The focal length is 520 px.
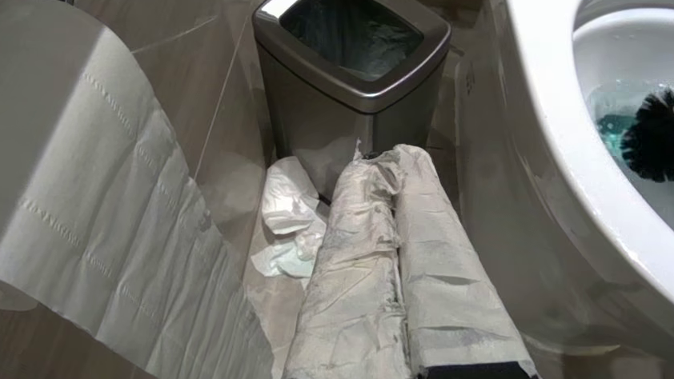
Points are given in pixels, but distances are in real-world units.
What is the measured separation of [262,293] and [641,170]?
1.773 feet

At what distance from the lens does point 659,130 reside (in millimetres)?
584

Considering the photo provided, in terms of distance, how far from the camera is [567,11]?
0.49 meters

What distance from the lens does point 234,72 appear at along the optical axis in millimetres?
675

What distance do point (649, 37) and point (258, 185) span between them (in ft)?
1.92

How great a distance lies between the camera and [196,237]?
30.7 centimetres

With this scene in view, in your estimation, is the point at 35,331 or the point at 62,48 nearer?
the point at 62,48

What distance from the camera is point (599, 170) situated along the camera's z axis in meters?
0.40

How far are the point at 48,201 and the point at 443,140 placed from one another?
85.5 cm

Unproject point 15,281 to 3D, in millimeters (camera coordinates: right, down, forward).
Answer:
(-99, 28, 159)

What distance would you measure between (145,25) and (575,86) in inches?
14.09

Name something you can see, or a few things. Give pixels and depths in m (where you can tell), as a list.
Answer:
- steel-rimmed bin (352, 51): 0.782 m
- turquoise cleaner (611, 129)
- toilet paper roll (6, 165): 0.161 m

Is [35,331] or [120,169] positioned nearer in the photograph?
[120,169]

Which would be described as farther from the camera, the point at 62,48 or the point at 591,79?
the point at 591,79

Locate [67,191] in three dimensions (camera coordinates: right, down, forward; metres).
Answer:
(-0.093, 0.001, 0.179)

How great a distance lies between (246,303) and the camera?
453 mm

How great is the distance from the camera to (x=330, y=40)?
30.64 inches

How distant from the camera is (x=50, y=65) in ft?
0.58
